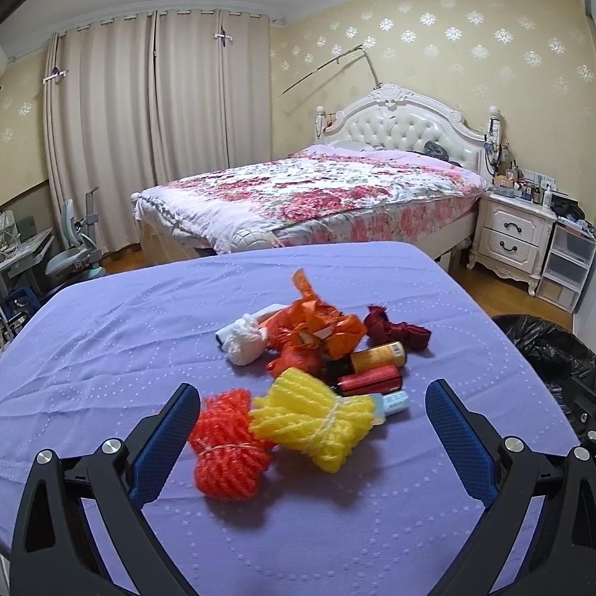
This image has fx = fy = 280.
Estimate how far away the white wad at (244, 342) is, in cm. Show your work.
True size ~ 3.6 cm
Edges: (230, 328), (259, 356)
Apparent size = sqrt((259 - 230)**2 + (356 - 328)**2) = 40 px
Depth = focal length * true size / apparent size = 280 * 3.6 / 40 = 25.2 cm
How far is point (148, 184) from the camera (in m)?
2.172
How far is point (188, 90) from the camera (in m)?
1.968
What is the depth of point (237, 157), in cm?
270.4
